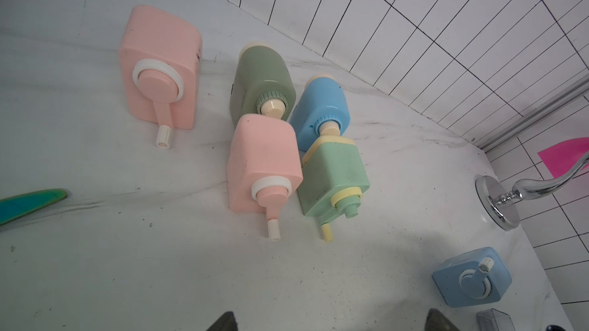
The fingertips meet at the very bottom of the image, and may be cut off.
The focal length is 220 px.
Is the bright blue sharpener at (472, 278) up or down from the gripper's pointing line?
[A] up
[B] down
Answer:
[B] down
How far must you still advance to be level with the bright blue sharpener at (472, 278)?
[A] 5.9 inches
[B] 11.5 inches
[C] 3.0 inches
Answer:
[A] 5.9 inches
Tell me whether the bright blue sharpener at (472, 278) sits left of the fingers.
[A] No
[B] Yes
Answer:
[A] No
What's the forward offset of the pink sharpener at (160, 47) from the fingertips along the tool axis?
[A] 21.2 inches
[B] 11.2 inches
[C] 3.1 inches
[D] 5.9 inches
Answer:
[D] 5.9 inches
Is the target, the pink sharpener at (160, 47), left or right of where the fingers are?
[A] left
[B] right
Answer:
[A] left
